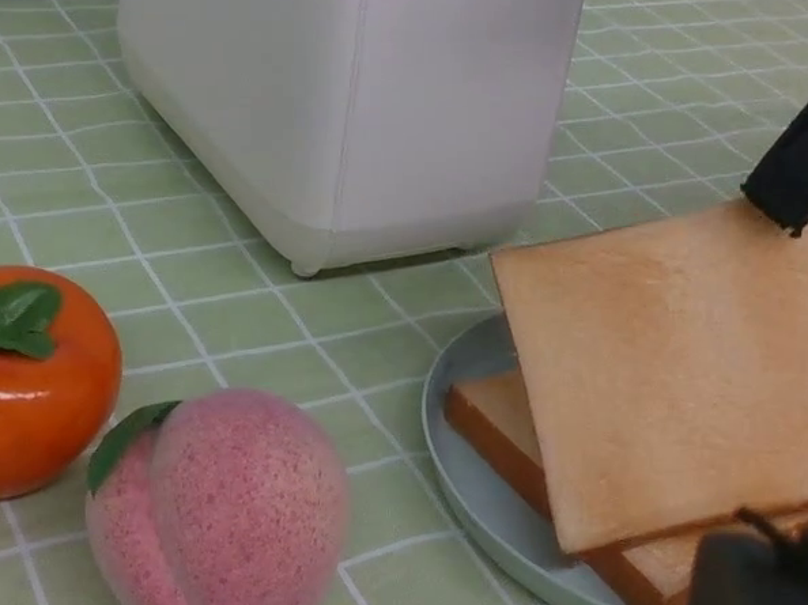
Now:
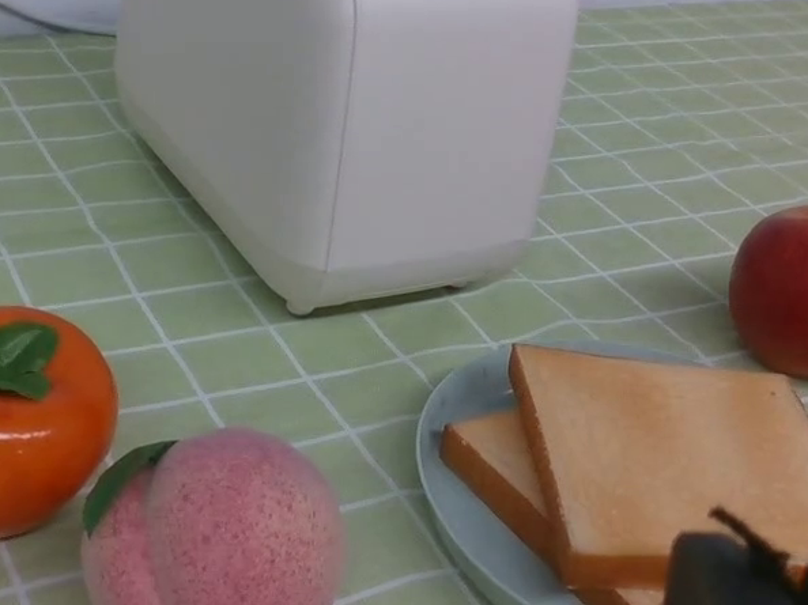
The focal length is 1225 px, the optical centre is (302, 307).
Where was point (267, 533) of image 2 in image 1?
[272, 493]
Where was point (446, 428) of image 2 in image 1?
[452, 390]
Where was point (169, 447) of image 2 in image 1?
[173, 408]
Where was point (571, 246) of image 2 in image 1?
[579, 209]
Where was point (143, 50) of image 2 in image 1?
[147, 9]
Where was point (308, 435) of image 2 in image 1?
[313, 397]
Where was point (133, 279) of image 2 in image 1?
[137, 240]
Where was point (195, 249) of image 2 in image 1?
[199, 210]
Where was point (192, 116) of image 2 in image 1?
[196, 75]
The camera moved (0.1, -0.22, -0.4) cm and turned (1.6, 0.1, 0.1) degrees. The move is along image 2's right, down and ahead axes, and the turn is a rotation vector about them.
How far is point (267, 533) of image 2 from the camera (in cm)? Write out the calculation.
Match in image 1: (272, 493)
Lens distortion: small
Without the rotation = (272, 493) rotated by (-1.6, -0.1, -0.1) degrees = (270, 528)
Disparity in y = 528 - 533 = -5 px, too small to triangulate
Depth ≈ 34.1 cm
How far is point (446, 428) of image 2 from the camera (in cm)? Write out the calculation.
Match in image 1: (452, 390)
Lens distortion: small
Without the rotation = (452, 390) rotated by (-1.6, -0.1, -0.1) degrees = (450, 424)
Disparity in x = 450 - 446 = 4 px, too small to triangulate
Depth ≈ 46.4 cm
